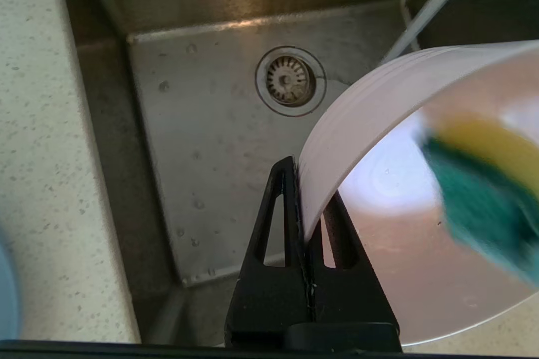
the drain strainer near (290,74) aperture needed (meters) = 0.114
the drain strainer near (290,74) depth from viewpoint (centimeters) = 52.3
